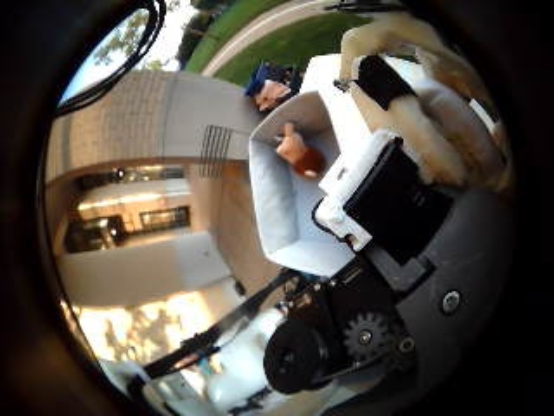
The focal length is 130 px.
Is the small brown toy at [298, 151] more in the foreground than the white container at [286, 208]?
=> Yes.
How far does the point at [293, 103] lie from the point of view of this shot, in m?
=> Approximately 0.234 metres.
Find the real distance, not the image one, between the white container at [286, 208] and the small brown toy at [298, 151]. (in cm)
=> Approximately 17.4 centimetres.
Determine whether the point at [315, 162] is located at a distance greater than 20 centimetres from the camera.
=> Yes.
